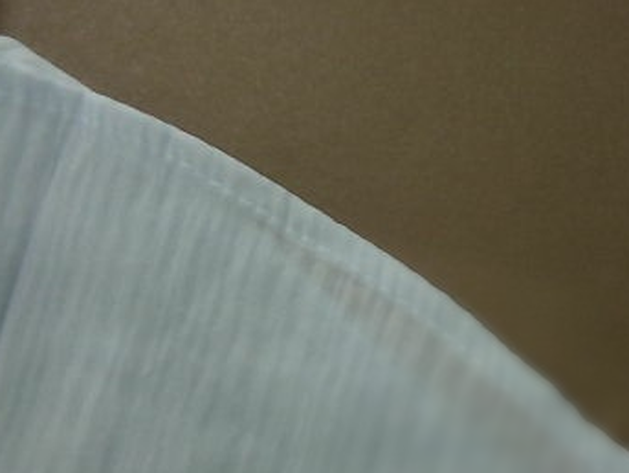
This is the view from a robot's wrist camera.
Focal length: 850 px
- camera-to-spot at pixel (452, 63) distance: 0.167 m
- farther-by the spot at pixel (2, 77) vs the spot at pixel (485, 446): 0.034 m
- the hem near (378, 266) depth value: 0.166 m
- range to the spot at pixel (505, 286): 0.159 m
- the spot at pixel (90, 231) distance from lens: 0.183 m
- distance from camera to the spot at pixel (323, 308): 0.167 m
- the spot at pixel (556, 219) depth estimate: 0.158 m
